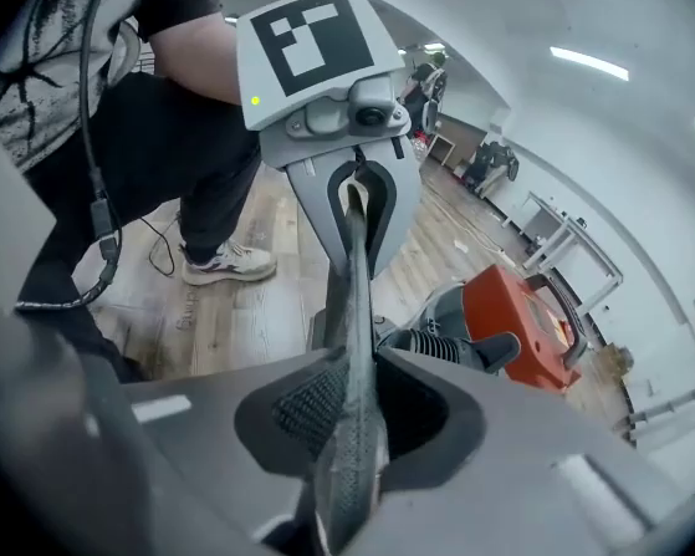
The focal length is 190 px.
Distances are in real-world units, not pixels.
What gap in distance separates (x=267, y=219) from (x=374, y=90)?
2.501 feet

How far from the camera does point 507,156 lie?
7.445ft

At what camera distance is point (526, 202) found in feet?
7.112

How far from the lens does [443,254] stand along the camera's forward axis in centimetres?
107.1

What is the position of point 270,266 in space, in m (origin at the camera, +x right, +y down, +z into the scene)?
(-0.238, -0.032, 0.565)

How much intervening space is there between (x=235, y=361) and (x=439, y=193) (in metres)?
2.400

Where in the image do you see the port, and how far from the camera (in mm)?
(433, 348), 159 mm

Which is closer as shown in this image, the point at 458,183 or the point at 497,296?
the point at 497,296

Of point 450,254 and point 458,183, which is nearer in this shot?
point 450,254

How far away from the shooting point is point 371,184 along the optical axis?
147 millimetres

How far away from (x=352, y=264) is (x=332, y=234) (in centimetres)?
2.7

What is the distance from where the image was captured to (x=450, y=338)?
17.8cm

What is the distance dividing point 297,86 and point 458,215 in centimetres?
209.9

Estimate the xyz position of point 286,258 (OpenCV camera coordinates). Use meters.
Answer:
(-0.217, -0.068, 0.655)

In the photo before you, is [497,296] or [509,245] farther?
[509,245]

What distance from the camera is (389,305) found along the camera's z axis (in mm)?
691

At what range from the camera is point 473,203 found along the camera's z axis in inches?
97.75

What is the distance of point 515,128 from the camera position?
2.124m
